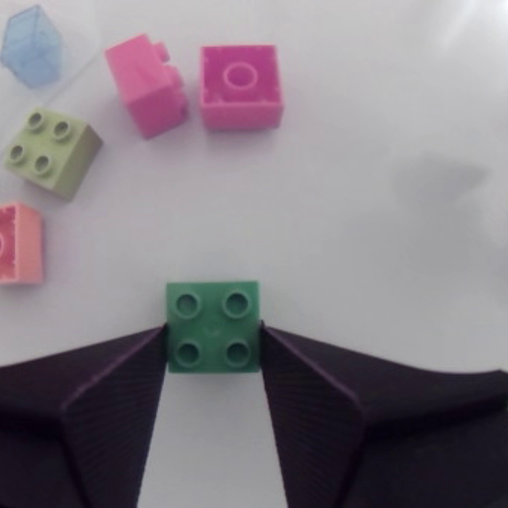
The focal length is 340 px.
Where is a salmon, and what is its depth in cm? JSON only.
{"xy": [3, 245], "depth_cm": 11.9}
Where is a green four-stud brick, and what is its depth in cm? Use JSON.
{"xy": [214, 325], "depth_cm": 10.2}
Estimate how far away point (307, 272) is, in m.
0.130
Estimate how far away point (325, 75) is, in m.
0.141
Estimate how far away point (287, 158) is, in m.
0.137
